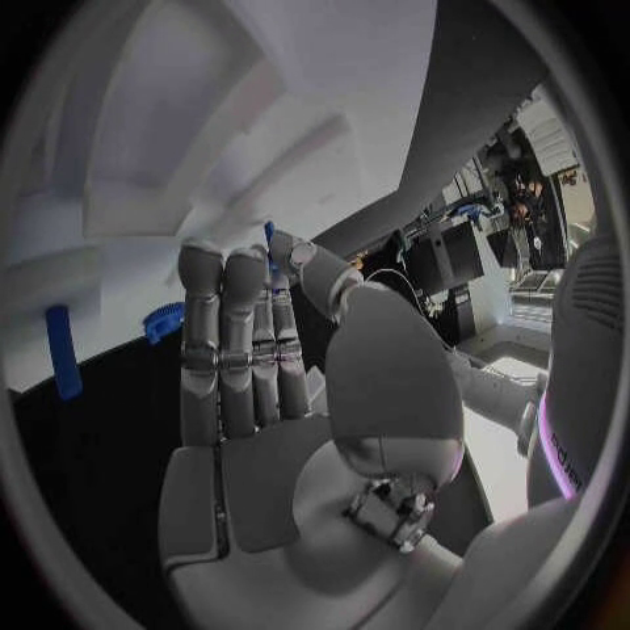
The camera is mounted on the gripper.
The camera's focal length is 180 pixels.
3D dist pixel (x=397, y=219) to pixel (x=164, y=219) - 0.45 m.
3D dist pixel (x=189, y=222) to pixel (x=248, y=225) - 0.05 m.
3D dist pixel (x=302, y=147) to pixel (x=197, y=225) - 0.07 m.
